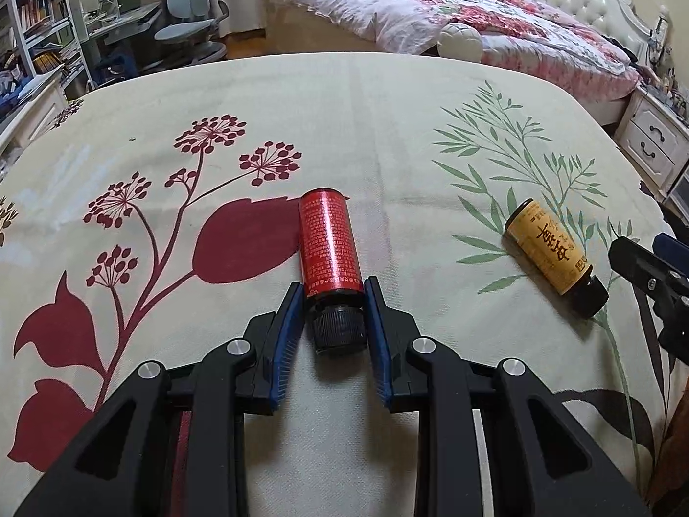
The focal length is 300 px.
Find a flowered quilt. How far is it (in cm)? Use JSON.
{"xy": [398, 9], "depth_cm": 55.2}
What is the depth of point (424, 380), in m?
0.065
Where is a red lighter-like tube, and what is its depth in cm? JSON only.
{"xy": [330, 261], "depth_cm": 11.4}
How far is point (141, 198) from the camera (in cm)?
16.9
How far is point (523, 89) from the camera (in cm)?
28.9
